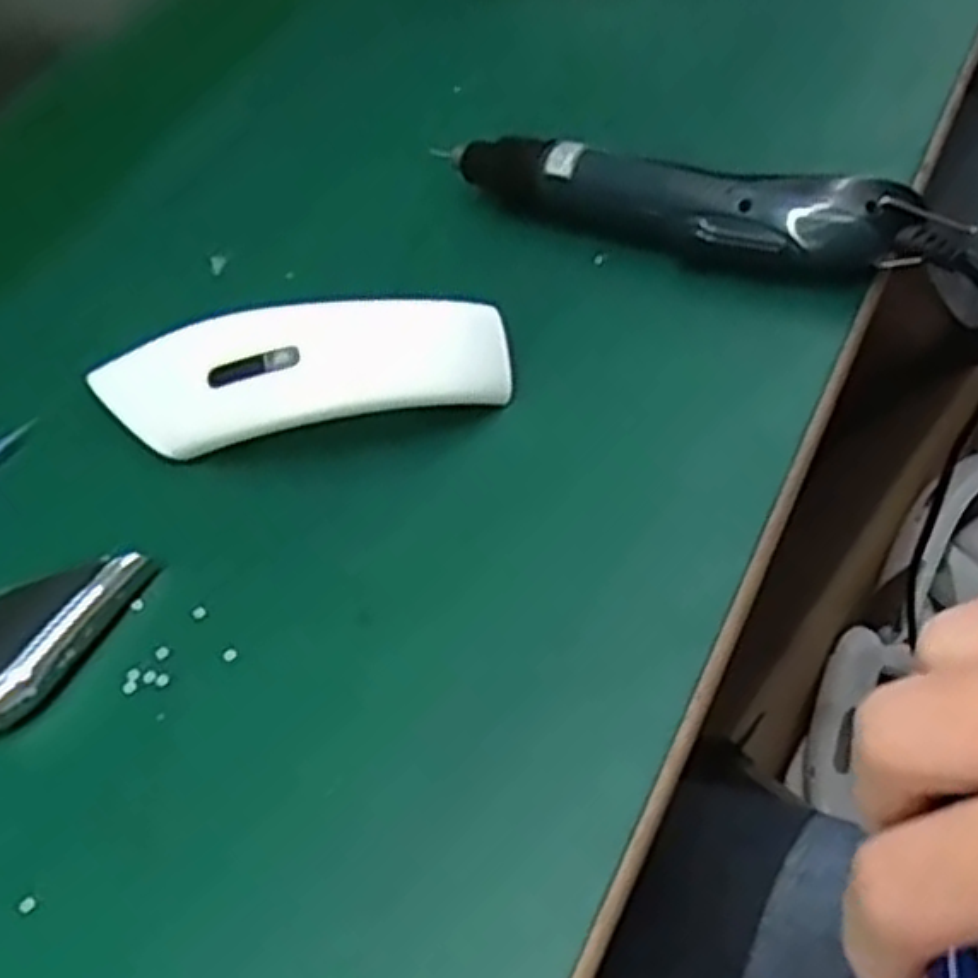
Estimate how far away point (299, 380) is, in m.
0.407
